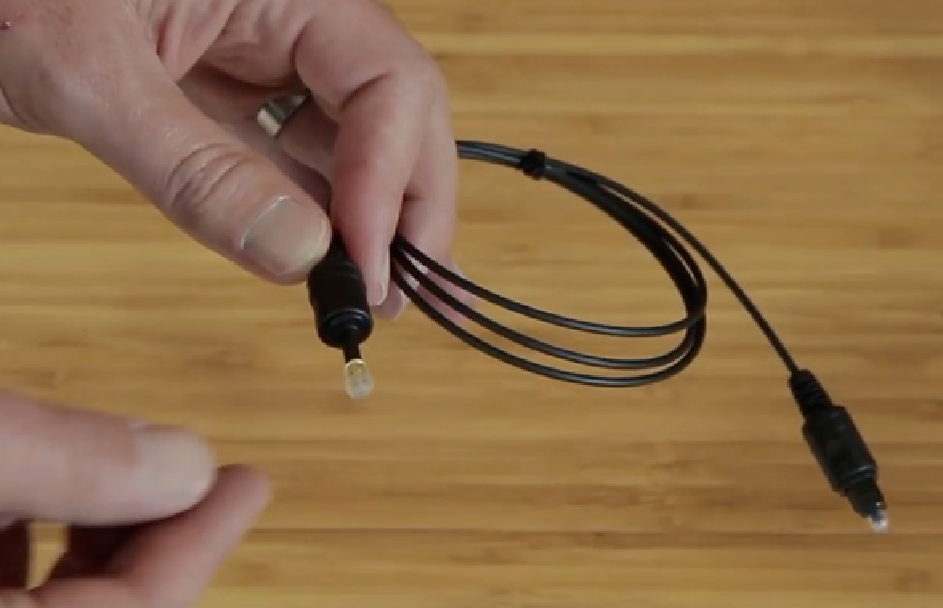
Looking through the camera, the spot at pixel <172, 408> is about 60 centimeters away.
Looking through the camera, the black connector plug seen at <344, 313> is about 49 centimeters away.
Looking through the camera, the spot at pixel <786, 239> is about 63 centimeters away.
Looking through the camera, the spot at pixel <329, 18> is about 56 centimeters away.
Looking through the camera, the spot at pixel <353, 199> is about 54 centimeters away.
